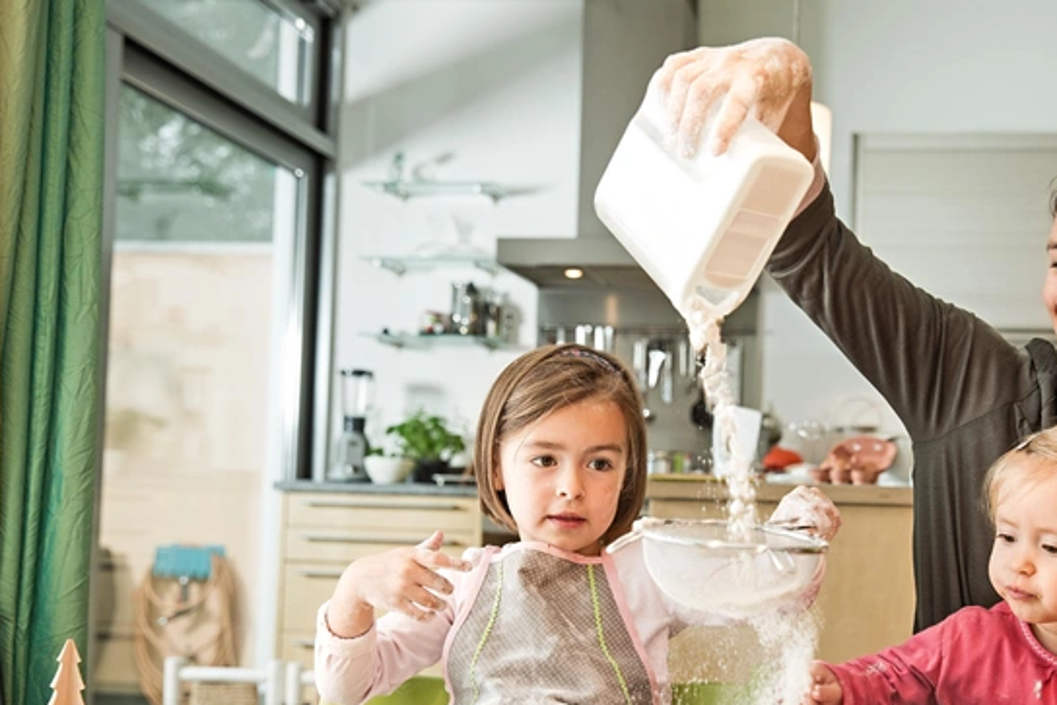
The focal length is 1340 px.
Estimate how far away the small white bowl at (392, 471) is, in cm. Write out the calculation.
Edges: (363, 464), (413, 469)
Physical span ≈ 17.0 cm
Apparent span = √((413 − 363)² + (469 − 464)²) = 50 px
Depth = focal length × physical span ÷ apparent span = 1340 × 17.0 ÷ 50 = 455.6 cm
